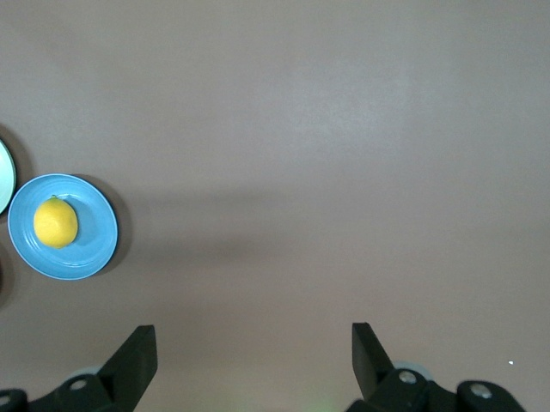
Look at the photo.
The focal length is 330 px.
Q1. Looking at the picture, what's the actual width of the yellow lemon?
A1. 7.7 centimetres.

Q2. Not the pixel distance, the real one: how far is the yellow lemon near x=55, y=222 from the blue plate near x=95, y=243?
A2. 8.0 centimetres.

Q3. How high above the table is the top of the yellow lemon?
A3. 6.4 centimetres.

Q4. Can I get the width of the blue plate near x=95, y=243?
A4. 19.8 centimetres.

